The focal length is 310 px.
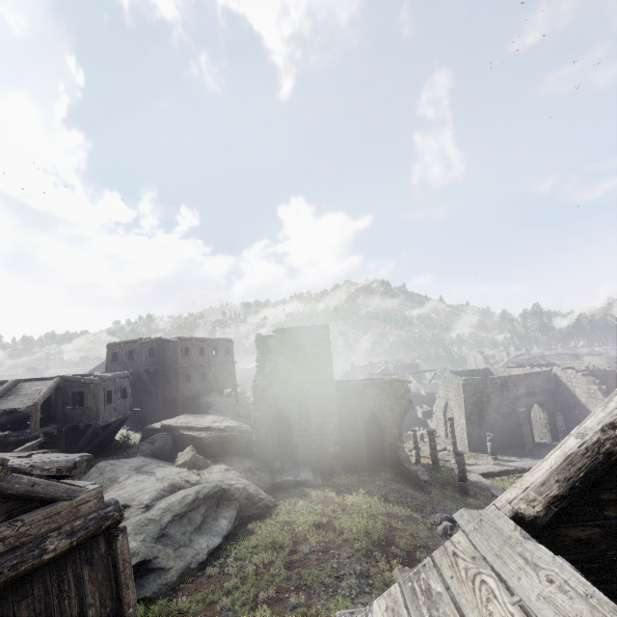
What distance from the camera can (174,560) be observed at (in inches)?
424

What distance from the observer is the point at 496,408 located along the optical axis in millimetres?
30703

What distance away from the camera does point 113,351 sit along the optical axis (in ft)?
101

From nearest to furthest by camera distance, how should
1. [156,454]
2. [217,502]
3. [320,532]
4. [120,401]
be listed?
[320,532], [217,502], [156,454], [120,401]

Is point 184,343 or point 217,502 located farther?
point 184,343

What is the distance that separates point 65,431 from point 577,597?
25355 millimetres

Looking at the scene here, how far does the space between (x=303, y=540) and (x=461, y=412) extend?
2373 cm

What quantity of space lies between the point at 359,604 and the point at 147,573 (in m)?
6.81

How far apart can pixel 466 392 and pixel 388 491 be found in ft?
53.8

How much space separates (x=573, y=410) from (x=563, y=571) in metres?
37.2

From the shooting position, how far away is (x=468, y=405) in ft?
98.8

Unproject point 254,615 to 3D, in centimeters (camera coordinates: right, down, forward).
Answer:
(-145, 830, 834)

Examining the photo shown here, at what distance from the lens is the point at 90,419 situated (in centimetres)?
1995

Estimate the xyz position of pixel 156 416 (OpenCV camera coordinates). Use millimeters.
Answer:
(-14781, 10558, 30031)

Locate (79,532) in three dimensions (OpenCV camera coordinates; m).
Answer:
(-4.06, 3.97, 5.47)

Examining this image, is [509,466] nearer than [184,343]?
Yes

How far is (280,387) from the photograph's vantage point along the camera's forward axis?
22.3 meters

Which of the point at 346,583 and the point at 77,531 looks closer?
the point at 77,531

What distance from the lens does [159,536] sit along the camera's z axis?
11203 mm

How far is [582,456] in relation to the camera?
3.45m

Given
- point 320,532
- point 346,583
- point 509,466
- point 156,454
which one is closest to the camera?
point 346,583

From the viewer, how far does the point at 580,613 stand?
80.9 inches

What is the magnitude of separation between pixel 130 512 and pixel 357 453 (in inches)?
596
